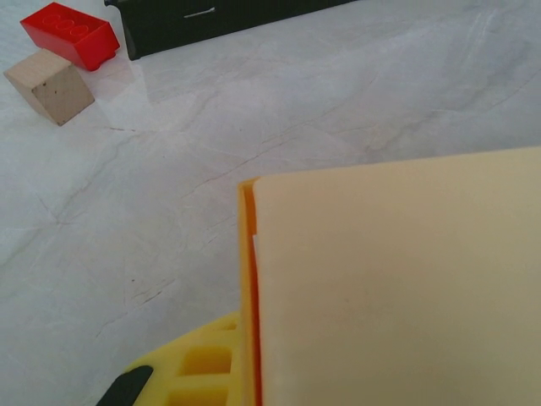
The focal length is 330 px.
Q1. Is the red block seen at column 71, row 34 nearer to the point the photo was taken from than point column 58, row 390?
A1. No.

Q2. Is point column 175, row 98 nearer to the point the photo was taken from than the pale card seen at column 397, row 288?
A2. No.

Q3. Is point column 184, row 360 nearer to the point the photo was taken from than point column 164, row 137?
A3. Yes.

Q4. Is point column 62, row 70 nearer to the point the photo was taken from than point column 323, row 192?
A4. No.

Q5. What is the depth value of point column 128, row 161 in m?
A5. About 0.193 m.

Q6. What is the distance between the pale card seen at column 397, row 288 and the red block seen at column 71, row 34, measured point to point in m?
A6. About 0.270 m.

